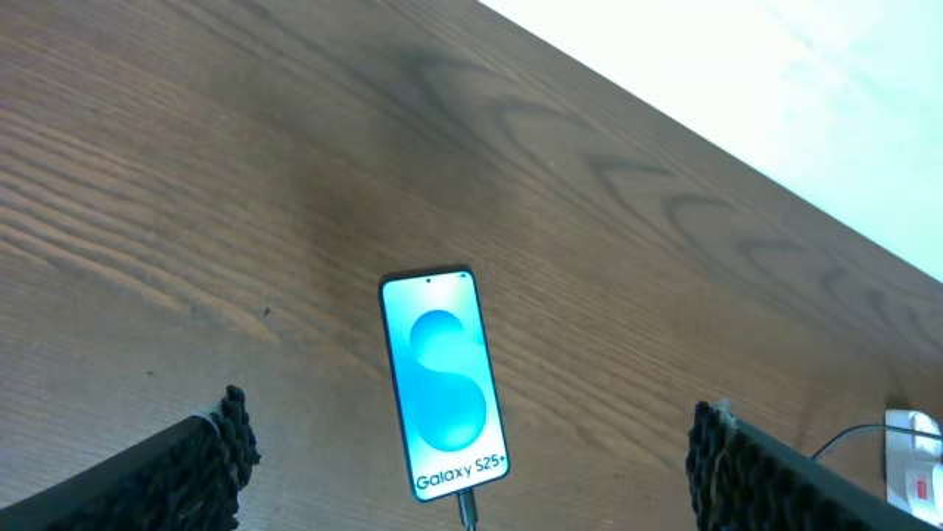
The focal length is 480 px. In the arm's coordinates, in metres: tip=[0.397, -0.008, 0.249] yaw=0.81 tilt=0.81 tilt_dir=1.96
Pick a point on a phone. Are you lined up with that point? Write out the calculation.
Phone: pixel (433, 323)
Spot straight below the gripper: (322, 408)
Offset right in the image ~ 0.073 m
Offset up in the image ~ 0.061 m
Image right, in the arm's axes = (cos(yaw), sin(yaw)) = (cos(0.81), sin(0.81)) = (0.689, 0.724)
Image up, in the arm's axes = (-sin(yaw), cos(yaw)) = (-0.724, 0.689)
Move = offset right * image right + offset up * image up = 0.073 * (0.689, 0.724) + 0.061 * (-0.724, 0.689) = (0.006, 0.095) m
Target = tip + move = (0.397, -0.008) + (0.006, 0.095) = (0.403, 0.087) m
Length of the move = sqrt(0.006**2 + 0.095**2) = 0.095 m
Lined up (within 0.02 m)? 0.095 >= 0.02, so no
